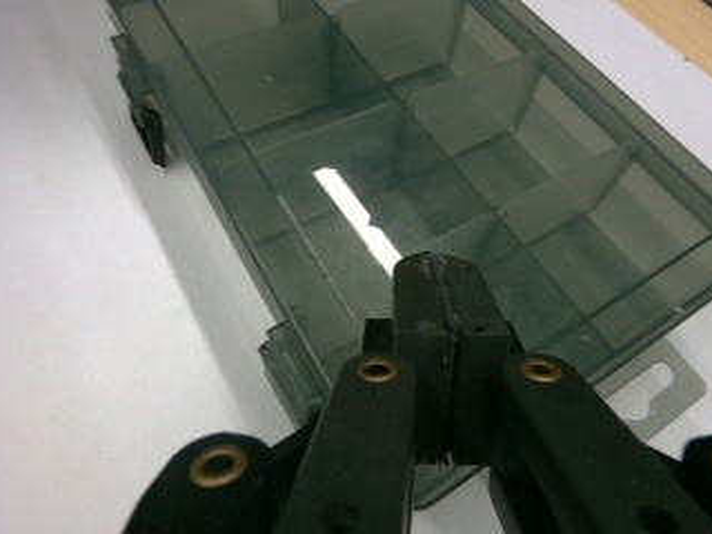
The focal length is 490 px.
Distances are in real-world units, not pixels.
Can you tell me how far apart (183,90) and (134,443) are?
10.3 centimetres

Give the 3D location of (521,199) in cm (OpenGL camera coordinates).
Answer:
(4.8, 2.0, -13.7)

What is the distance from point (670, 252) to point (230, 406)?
154 millimetres

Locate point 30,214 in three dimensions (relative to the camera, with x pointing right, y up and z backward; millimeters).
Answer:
(-113, 18, -176)

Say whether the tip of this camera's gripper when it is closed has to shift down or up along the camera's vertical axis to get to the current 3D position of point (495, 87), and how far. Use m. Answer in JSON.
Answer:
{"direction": "up", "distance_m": 0.072}

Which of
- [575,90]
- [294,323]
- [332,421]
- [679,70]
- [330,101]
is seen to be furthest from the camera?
[679,70]

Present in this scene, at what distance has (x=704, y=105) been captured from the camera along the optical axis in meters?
0.225

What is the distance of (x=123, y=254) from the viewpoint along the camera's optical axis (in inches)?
6.67

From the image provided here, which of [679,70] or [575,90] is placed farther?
[679,70]

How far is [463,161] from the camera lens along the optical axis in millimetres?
196

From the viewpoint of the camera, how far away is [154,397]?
0.482 feet

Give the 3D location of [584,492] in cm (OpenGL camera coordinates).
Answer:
(2.4, -2.4, -4.9)

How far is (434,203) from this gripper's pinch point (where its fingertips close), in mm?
61

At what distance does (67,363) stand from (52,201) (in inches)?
2.49

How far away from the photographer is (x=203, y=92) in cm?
14.7

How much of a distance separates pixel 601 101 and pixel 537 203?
1.90 inches

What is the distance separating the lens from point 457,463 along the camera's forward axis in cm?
8.0

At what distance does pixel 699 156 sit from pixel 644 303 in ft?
0.441

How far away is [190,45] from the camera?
0.159 metres

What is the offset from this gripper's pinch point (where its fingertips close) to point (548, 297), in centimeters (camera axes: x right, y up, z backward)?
(3.4, -0.2, -1.4)

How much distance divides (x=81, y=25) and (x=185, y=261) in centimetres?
13.8

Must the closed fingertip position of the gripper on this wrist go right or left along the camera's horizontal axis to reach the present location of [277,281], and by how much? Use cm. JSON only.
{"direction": "left", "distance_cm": 3.6}

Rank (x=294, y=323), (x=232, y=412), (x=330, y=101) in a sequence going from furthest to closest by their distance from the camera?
(x=330, y=101) → (x=232, y=412) → (x=294, y=323)

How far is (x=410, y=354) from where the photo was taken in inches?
3.08

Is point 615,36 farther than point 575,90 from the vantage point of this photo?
Yes

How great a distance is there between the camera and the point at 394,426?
6.0 cm
